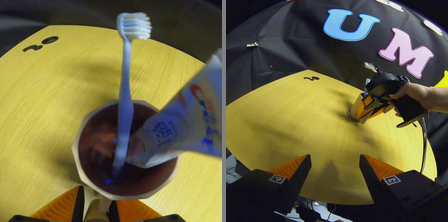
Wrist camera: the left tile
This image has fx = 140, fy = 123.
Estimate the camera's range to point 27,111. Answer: The camera is 210 millimetres from point 27,111.
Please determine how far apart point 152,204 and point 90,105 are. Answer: Roughly 209 millimetres in a straight line.
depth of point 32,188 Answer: About 146 millimetres from the camera.
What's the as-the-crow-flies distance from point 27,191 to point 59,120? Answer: roughly 145 millimetres
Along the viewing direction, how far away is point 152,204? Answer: Approximately 147 millimetres.
